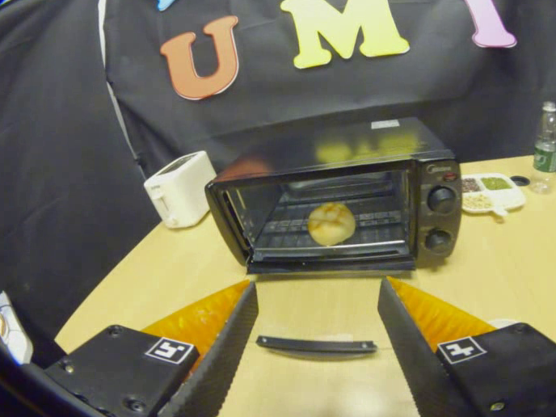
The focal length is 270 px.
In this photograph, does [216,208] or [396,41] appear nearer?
[216,208]

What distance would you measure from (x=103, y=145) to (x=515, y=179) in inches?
48.15

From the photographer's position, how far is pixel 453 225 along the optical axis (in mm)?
286

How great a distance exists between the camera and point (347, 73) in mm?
644

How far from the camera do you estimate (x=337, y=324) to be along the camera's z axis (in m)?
0.300

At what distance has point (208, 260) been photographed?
487mm

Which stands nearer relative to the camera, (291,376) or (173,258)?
(291,376)

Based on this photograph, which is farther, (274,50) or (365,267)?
(274,50)

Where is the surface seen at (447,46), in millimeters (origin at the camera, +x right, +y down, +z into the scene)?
(477, -531, 485)

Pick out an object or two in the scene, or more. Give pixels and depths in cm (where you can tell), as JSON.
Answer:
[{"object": "door handle", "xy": [316, 345], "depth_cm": 25.9}, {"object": "divided snack dish", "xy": [491, 190], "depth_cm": 39.1}, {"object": "black electric oven", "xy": [355, 206]}, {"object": "plastic bottle", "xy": [547, 147]}]

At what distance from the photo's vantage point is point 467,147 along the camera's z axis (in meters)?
0.604

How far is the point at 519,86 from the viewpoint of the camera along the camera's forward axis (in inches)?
17.19

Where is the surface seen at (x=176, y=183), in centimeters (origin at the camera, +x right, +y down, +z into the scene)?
(-24.6, -6.4, 58.8)

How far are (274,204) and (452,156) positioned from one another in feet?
1.072

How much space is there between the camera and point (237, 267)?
0.452 metres

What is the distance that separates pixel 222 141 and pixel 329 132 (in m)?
0.499

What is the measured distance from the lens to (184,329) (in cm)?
9.7

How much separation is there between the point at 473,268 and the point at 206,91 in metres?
0.887
